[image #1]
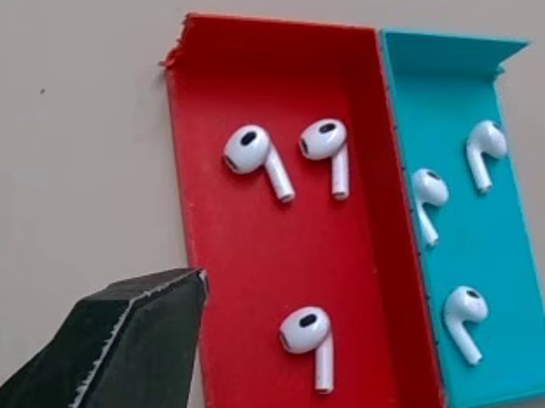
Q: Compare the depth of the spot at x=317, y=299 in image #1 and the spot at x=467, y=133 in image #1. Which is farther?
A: The spot at x=467, y=133 in image #1
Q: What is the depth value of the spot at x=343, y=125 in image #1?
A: 26.7cm
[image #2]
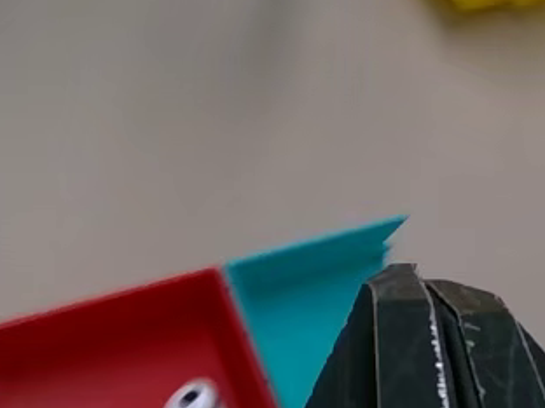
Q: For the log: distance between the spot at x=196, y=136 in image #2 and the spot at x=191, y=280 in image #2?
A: 8.6cm
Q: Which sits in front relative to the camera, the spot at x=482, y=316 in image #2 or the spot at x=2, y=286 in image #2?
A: The spot at x=482, y=316 in image #2
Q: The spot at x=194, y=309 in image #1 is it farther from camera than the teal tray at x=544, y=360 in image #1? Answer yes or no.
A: No
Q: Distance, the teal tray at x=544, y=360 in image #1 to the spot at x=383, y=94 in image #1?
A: 12.2cm
